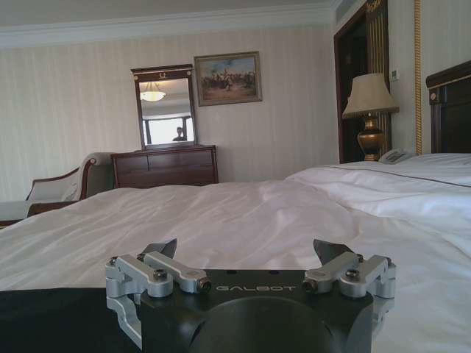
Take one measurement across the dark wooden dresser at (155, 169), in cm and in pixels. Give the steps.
Real size ≈ 112.1 cm
Edge pixels: (115, 174), (215, 163)
Size in the image = √((215 - 115)² + (174 - 163)²) = 101 px
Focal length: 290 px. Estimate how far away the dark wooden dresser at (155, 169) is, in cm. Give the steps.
Depth = focal length · real size / size in the image = 290 · 112.1 / 101 = 321.9 cm
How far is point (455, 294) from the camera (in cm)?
35.3
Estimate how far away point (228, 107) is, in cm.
364.9
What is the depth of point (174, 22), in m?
3.523
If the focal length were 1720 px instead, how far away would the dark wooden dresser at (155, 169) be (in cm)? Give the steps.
Depth = focal length · real size / size in the image = 1720 · 112.1 / 101 = 1909.0 cm
